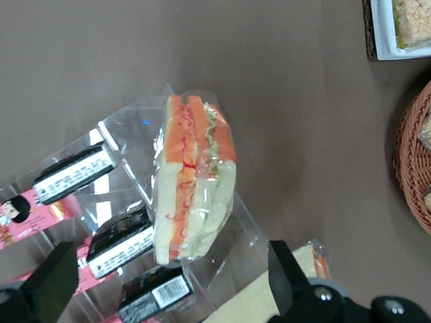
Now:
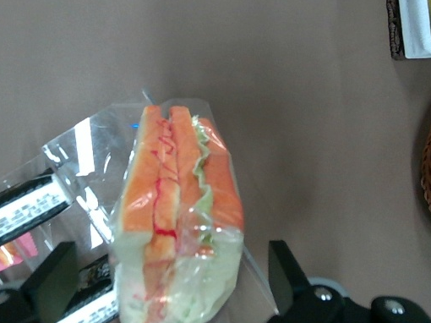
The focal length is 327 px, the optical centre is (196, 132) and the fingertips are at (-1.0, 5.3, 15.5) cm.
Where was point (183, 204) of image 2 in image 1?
[199, 150]
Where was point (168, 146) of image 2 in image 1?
[188, 121]
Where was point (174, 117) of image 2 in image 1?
[191, 102]
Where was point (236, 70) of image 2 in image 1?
[237, 69]
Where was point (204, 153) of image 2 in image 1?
[212, 125]
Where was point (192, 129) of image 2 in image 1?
[203, 111]
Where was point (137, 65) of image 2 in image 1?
[157, 65]
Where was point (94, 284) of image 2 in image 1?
[130, 227]
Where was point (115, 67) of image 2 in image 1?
[139, 67]
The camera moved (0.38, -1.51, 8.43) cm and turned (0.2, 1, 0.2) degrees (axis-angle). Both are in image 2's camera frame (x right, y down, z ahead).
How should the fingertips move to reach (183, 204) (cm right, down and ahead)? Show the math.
Same point in image 1: (199, 150)
Lens distortion: small
Without the rotation = (199, 150) rotated by (-0.2, -1, -0.2) degrees = (193, 151)
Disparity in y = 151 - 204 = -53 px
Pixels from centre = 151 - 132 = 19 px
Depth = (focal length × move down - pixels from centre × move ahead) / disparity = (327 × (-1.51) - 19 × 8.43) / (-53) = (-493.77 - 160.17) / (-53) = -653.94 / (-53) = 12.3 cm
Right of the camera = (x - centre x) × depth / focal length = (183 - 196) × 12.3 / 327 = -0.5 cm
Down from the camera = (y - centre y) × depth / focal length = (204 - 132) × 12.3 / 327 = 2.7 cm
Offset = (right, down, depth) - fingertips = (-0.5, 2.7, 12.3) - (-1.0, 5.3, 15.5) = (0.5, -2.6, -3.2) cm
Is that point where the fingertips would close? no
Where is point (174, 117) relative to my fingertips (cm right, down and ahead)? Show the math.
Same point in image 1: (191, 102)
Lens distortion: small
Without the rotation = (191, 102) rotated by (-0.2, -1, -0.2) degrees = (185, 103)
Disparity in y = 103 - 117 = -14 px
Pixels from centre = 103 - 132 = -29 px
Depth = (focal length × move down - pixels from centre × move ahead) / disparity = (327 × (-1.51) - (-29) × 8.43) / (-14) = (-493.77 - (-244.47)) / (-14) = -249.3 / (-14) = 17.8 cm
Right of the camera = (x - centre x) × depth / focal length = (174 - 196) × 17.8 / 327 = -1.2 cm
Down from the camera = (y - centre y) × depth / focal length = (117 - 132) × 17.8 / 327 = -0.8 cm
Offset = (right, down, depth) - fingertips = (-1.2, -0.8, 17.8) - (-1.0, 5.3, 15.5) = (-0.2, -6.1, 2.3) cm
Is that point where the fingertips would close? no
